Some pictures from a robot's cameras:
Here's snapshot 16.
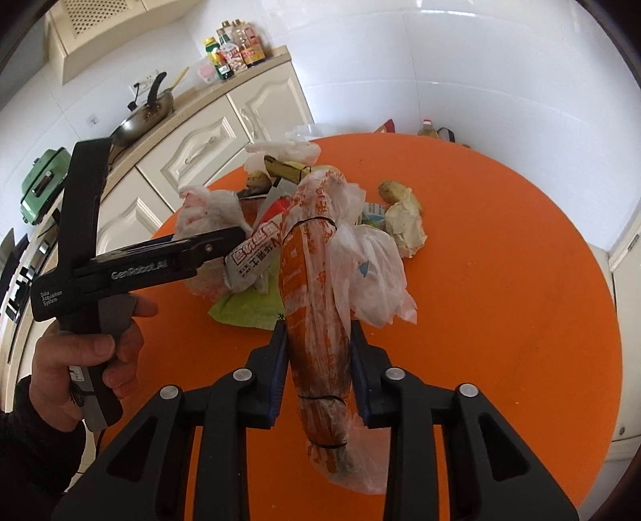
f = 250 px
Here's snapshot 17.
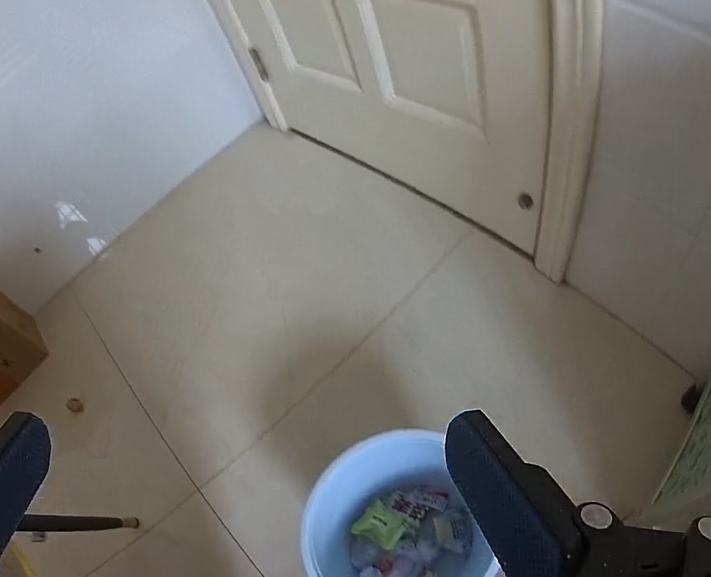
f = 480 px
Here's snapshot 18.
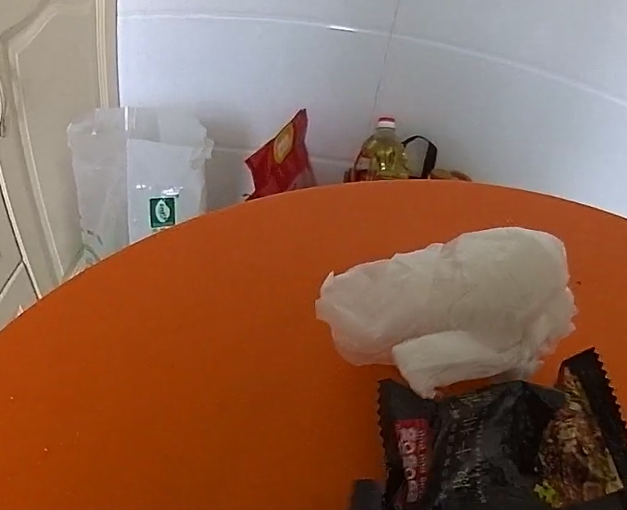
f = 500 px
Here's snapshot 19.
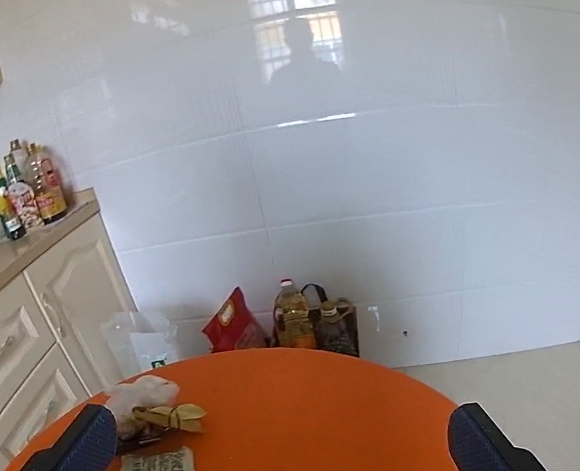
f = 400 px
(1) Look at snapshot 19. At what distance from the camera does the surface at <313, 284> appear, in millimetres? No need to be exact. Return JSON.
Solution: {"result_mm": 1274}
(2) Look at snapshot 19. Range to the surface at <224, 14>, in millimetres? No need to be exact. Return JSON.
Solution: {"result_mm": 980}
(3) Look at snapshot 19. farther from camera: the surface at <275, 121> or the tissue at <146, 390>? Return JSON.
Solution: {"result": "surface at <275, 121>"}
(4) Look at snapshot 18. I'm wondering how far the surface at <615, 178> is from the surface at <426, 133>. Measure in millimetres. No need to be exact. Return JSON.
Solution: {"result_mm": 397}
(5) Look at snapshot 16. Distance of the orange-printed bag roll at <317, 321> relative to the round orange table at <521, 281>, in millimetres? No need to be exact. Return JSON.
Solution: {"result_mm": 150}
